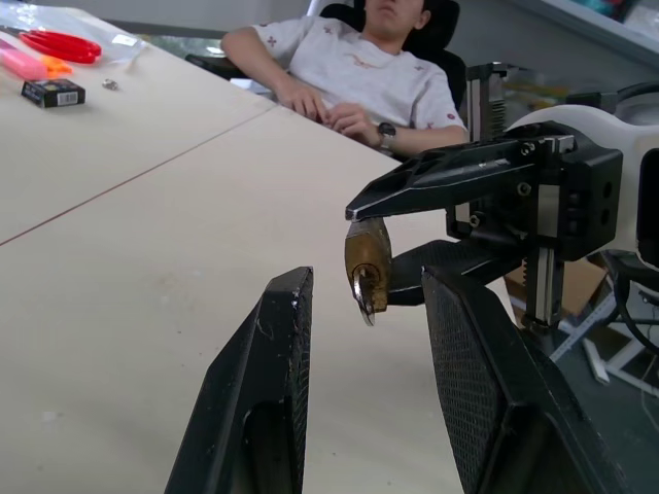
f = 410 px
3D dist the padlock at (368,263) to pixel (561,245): 8 centimetres
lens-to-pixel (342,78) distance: 97 centimetres
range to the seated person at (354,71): 97 centimetres
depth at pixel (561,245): 14 centimetres
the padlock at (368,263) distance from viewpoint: 11 centimetres
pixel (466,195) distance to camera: 12 centimetres
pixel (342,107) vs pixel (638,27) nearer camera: pixel (342,107)
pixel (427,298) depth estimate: 11 centimetres
